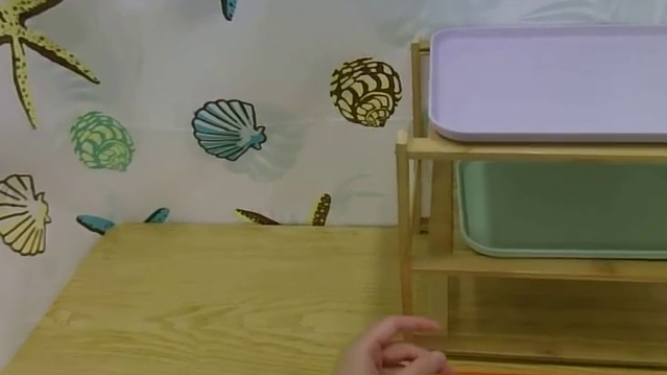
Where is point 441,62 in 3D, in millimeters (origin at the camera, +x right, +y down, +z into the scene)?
(99, -128, 499)

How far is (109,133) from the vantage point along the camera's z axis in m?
0.737

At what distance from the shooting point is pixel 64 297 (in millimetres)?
740

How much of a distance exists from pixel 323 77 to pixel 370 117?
0.269 feet

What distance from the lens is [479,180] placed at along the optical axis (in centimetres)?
58.6

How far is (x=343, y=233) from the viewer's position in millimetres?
774

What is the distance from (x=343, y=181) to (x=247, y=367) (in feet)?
0.902

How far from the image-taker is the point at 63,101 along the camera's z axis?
2.238 ft

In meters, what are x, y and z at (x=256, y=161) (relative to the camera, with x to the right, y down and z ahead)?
(-0.098, -0.038, 0.724)

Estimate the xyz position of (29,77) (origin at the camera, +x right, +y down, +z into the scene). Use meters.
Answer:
(-0.330, -0.134, 0.634)

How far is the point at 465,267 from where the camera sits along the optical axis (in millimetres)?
490

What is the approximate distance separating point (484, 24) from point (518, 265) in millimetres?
270

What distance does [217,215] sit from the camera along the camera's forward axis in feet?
2.635

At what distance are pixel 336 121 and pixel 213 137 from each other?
156 millimetres

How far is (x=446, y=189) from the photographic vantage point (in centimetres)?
58.1

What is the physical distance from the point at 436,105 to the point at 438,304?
0.938 ft

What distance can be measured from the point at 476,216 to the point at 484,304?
0.142 m

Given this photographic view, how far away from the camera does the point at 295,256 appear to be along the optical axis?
2.425ft
